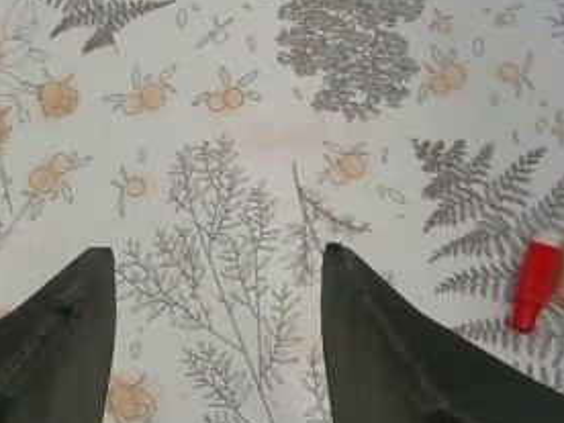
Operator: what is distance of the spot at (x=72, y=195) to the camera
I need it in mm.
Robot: The z-distance from the camera to the spot at (x=72, y=195) is 345 millimeters.
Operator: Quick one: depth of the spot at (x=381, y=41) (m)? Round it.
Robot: The z-distance from the camera to the spot at (x=381, y=41) is 0.36 meters.
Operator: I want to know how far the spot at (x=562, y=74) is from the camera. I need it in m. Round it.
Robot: The spot at (x=562, y=74) appears at a camera distance of 0.35 meters.
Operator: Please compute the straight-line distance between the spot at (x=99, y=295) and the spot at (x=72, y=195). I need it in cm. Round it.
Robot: The distance separating the spot at (x=99, y=295) and the spot at (x=72, y=195) is roughly 23 centimeters.
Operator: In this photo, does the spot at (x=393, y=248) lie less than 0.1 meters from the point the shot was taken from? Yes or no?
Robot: No.
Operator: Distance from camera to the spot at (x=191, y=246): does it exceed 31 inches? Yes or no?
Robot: No.
